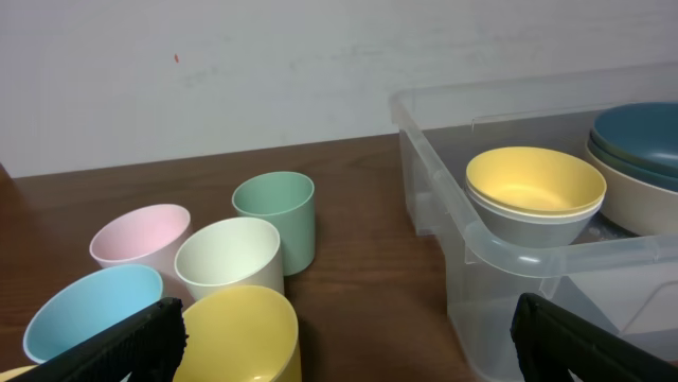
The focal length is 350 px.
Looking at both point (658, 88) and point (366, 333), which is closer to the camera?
point (366, 333)

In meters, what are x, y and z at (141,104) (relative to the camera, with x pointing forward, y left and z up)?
(0.548, 0.321, 0.140)

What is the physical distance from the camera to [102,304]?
0.25 m

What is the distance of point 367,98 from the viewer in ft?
1.86

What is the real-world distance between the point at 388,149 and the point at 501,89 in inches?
8.69

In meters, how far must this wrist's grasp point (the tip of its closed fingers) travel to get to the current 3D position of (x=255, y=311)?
0.14

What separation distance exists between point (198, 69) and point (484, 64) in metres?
0.45

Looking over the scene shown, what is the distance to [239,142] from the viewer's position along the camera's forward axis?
593mm

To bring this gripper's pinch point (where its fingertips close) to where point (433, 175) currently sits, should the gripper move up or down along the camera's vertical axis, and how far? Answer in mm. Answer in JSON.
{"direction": "up", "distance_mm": 44}

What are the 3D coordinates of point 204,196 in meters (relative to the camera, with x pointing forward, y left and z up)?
(0.486, 0.193, -0.007)

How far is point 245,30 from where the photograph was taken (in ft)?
1.65

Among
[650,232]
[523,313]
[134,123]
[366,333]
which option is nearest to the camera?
[523,313]

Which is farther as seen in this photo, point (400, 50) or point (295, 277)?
point (400, 50)

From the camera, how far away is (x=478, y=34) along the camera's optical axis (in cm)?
52.7

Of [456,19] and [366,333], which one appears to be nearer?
[366,333]

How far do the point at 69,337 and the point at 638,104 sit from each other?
0.56 metres

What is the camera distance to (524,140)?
0.40 m

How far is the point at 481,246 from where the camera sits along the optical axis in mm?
162

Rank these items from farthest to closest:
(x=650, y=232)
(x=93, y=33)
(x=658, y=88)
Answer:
(x=93, y=33) → (x=658, y=88) → (x=650, y=232)

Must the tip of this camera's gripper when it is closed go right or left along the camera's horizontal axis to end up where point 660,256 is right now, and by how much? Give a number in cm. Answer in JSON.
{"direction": "right", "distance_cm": 14.2}

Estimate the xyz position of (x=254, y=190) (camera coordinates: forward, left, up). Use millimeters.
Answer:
(343, 86, 1)

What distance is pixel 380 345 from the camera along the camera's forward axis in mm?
268

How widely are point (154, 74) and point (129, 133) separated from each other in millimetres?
114

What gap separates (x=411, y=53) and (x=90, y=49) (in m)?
0.48

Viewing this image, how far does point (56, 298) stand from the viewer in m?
0.23

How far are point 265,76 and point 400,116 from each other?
0.994ft

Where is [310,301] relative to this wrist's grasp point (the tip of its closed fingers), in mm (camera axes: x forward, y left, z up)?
(216, 27, -66)
